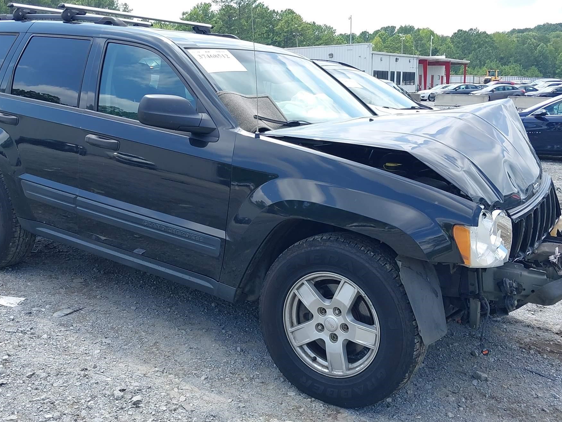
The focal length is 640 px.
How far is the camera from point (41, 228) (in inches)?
184

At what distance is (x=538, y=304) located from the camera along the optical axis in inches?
128

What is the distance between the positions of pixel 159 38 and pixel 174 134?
738 millimetres

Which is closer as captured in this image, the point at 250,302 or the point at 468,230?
the point at 468,230

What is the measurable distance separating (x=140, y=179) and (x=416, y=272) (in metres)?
1.82

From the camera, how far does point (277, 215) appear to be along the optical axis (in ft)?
11.4

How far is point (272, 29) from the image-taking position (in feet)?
53.4

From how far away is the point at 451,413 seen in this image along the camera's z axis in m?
3.40

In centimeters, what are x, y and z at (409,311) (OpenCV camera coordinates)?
(61, 48, 311)

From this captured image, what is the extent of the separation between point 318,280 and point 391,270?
0.41 m

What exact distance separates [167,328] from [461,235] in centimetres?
207

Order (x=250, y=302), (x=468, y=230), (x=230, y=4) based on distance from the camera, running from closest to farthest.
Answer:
(x=468, y=230) → (x=250, y=302) → (x=230, y=4)

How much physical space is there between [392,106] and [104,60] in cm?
539

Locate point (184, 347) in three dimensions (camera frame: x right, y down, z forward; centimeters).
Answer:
(-60, 84, 396)

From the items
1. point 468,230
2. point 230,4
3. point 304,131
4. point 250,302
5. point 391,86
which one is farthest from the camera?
point 391,86

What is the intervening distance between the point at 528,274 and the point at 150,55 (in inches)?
103

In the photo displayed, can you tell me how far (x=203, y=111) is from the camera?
12.4 ft

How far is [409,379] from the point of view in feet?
10.9

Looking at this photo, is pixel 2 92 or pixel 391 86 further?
pixel 391 86

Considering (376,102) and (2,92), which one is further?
(376,102)

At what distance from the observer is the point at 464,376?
12.5ft

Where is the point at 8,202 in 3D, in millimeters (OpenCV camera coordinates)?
(-2079, -67, 4812)

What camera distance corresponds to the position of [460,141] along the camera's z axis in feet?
12.3
